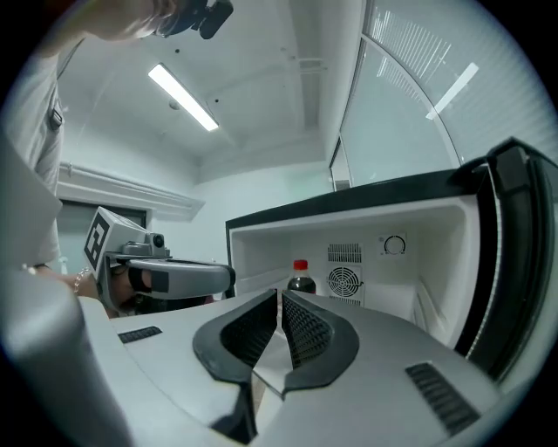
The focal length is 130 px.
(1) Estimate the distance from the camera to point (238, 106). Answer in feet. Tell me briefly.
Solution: Approximately 5.7 ft.
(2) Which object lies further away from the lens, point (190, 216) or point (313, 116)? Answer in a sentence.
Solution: I think point (190, 216).
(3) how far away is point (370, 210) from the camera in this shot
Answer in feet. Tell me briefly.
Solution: Approximately 0.3 ft.
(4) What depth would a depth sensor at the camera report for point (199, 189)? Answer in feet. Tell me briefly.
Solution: Close to 9.0 ft.
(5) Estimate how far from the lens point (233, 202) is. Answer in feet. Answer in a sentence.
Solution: It's roughly 8.3 ft from the lens.
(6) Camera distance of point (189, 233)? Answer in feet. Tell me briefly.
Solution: Roughly 8.6 ft from the viewpoint.
